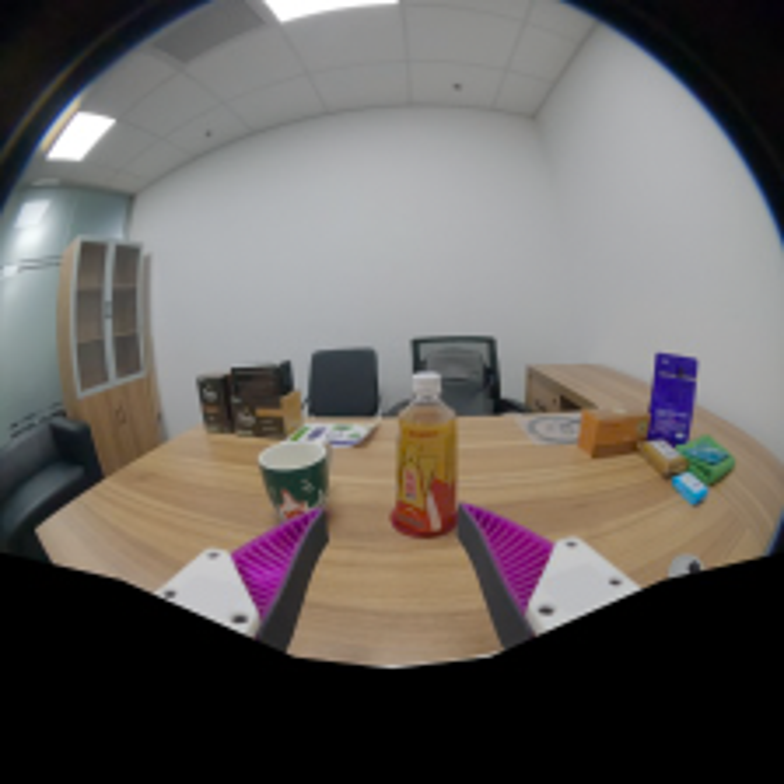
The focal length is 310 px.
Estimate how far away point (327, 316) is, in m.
1.91
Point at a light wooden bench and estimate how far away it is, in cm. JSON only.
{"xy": [386, 596], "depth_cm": 24.5}
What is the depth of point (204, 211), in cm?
175.9
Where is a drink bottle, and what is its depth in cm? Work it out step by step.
Pixel: (425, 460)
Edges: (397, 455), (456, 455)
Size in the image = 456 - 397 = 59 px
True size ≈ 6.5 cm
Distance = focal length × true size / size in the image = 310 × 6.5 / 59 = 34.2 cm
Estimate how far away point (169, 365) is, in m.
2.04
